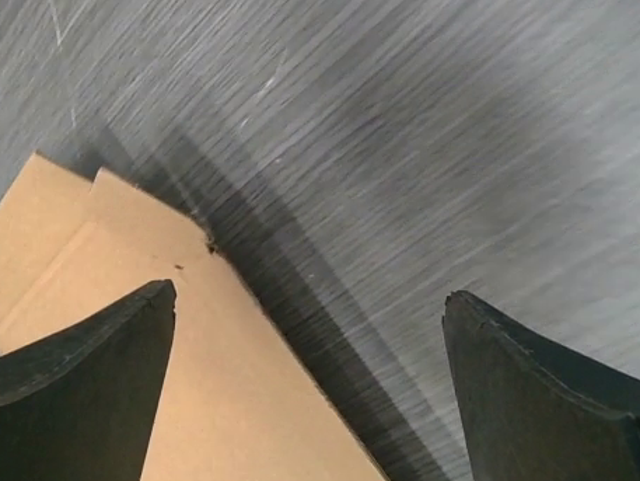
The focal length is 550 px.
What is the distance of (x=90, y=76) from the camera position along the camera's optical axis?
0.209 meters

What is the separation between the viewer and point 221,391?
8.68 inches

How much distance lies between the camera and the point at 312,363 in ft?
0.664

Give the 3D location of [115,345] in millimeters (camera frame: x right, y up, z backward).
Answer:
(-40, -21, -107)

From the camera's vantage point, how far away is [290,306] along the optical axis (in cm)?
20.0

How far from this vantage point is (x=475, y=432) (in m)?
0.121

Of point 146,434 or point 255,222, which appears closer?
point 146,434

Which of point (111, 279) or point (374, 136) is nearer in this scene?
point (374, 136)

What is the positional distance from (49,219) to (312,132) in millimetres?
107

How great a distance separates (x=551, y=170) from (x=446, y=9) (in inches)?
2.20

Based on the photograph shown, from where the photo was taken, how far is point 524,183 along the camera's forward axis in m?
0.161

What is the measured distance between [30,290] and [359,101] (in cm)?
17.3

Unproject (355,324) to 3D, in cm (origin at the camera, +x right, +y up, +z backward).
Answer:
(1.2, -2.9, -19.2)

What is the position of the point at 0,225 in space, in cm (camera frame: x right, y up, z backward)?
(-11.9, 0.6, -20.3)

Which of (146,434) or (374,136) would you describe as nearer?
(146,434)

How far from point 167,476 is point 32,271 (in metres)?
0.107

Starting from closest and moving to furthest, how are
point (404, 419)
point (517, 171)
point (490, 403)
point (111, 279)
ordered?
point (490, 403) < point (517, 171) < point (404, 419) < point (111, 279)

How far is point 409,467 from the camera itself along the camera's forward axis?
0.646 feet

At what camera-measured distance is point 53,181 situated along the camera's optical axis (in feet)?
0.626

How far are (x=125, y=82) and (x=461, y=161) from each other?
0.127 metres

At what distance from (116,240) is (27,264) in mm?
50

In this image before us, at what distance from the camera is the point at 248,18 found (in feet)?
0.592

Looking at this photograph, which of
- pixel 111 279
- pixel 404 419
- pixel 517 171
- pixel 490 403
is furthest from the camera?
pixel 111 279
